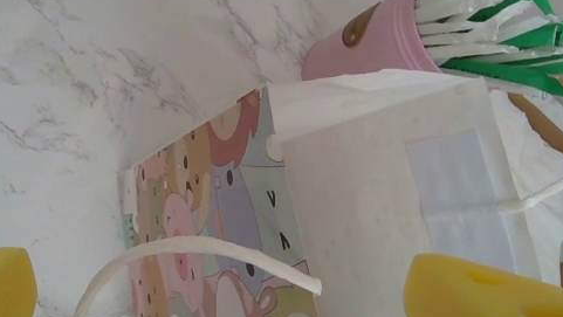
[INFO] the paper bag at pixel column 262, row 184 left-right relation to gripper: Right
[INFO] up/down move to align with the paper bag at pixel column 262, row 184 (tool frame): Down by 0.024 m
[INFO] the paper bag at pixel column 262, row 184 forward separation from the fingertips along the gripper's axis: 0.067 m
